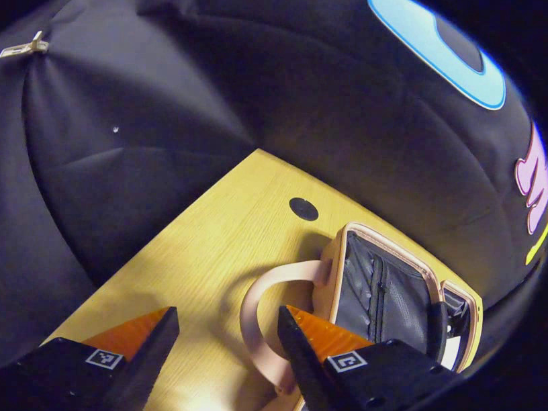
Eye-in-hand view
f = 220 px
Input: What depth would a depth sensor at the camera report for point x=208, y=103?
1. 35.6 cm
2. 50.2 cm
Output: 1
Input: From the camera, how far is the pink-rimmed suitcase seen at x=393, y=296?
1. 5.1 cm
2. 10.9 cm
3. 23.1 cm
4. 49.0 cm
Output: 3
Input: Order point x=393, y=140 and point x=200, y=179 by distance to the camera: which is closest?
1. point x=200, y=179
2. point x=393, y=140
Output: 2
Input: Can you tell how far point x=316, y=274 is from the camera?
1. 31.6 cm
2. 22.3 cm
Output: 2
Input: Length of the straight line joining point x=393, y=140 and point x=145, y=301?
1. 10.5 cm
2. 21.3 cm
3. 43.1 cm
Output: 3
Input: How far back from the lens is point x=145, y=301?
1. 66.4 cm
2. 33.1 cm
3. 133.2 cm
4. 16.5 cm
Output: 4
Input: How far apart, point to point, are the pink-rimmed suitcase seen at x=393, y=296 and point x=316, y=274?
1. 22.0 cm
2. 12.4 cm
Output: 2
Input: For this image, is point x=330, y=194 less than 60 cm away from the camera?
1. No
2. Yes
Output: 2
